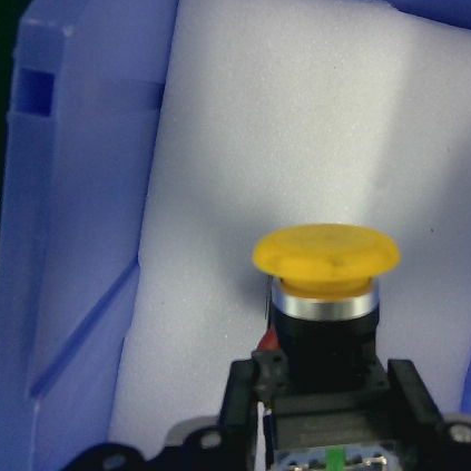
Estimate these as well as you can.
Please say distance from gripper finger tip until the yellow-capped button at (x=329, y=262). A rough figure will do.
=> ~4 cm
